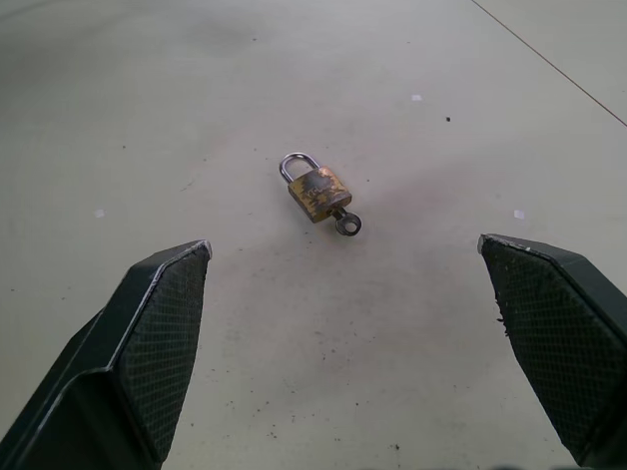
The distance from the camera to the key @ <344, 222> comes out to 19 centimetres.
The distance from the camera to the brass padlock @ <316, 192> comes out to 19 centimetres.
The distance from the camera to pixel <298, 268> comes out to 18 centimetres.
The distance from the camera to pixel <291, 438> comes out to 15 centimetres.
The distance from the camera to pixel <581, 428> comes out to 7 centimetres.
